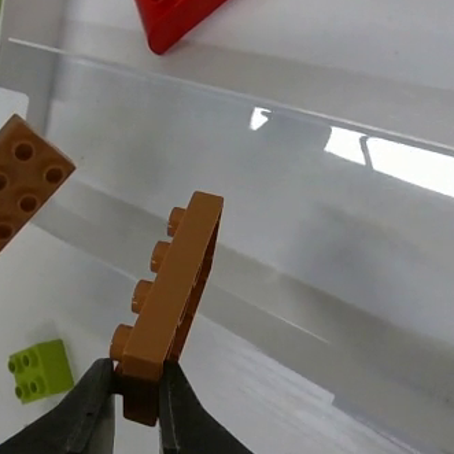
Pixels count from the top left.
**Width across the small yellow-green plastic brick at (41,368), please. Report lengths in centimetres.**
Measured across, the small yellow-green plastic brick at (41,368) comes to 3.5cm.

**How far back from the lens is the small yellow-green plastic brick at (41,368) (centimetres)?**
The small yellow-green plastic brick at (41,368) appears at a camera distance of 31.2cm.

